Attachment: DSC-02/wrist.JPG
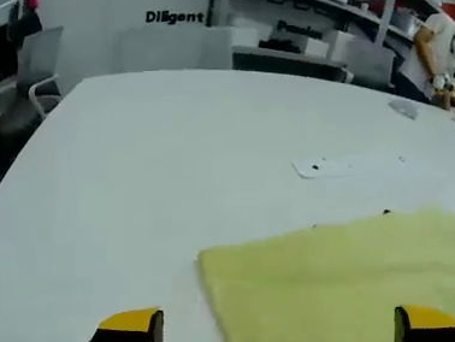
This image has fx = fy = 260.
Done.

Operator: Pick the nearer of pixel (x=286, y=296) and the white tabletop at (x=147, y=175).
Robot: pixel (x=286, y=296)
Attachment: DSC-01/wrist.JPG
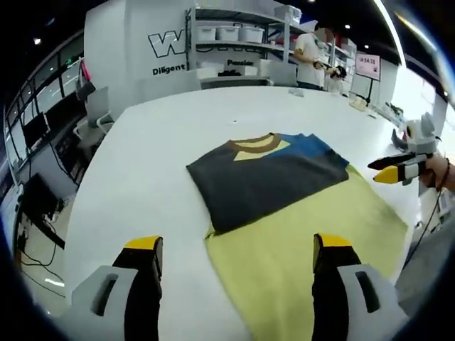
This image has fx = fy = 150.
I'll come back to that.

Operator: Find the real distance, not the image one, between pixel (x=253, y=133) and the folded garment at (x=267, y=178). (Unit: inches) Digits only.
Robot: 7.0
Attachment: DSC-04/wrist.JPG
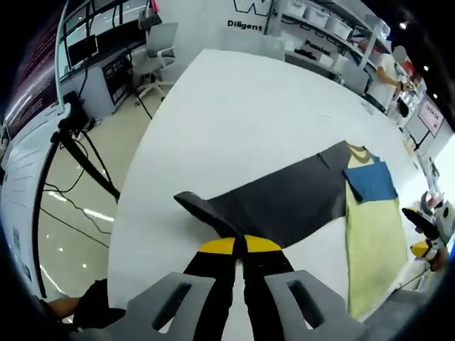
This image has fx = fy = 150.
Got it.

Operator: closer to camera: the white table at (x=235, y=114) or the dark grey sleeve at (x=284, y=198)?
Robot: dark grey sleeve
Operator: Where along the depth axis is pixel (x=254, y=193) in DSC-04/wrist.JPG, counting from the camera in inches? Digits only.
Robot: 8.7
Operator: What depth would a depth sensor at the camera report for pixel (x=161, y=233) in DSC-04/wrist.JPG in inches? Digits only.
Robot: 6.8
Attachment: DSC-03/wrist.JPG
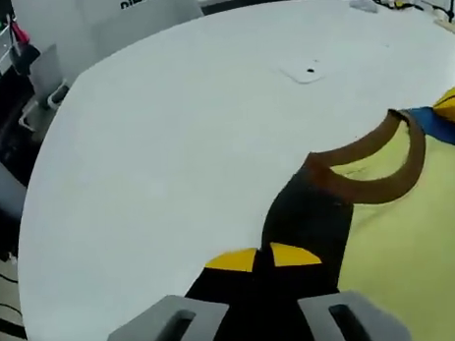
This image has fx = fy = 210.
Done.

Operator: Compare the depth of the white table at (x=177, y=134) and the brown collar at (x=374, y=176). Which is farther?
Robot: white table
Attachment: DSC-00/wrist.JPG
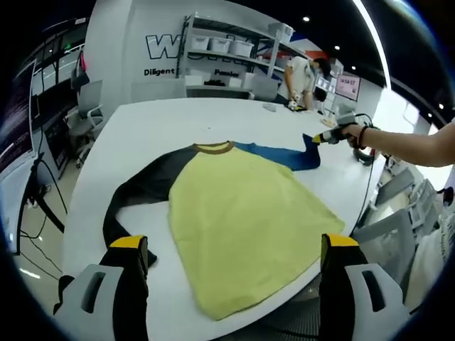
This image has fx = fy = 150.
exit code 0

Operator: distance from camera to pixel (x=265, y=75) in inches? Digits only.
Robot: 111.2
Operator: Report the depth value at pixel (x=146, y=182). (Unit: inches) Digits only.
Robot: 11.4
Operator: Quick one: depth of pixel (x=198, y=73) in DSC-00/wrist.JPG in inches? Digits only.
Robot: 77.5
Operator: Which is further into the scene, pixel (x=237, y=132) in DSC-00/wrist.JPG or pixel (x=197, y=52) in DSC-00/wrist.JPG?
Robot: pixel (x=197, y=52) in DSC-00/wrist.JPG
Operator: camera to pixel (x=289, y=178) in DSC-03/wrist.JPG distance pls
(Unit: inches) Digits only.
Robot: 6.0
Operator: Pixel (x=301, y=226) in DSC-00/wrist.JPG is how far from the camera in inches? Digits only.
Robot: 11.1
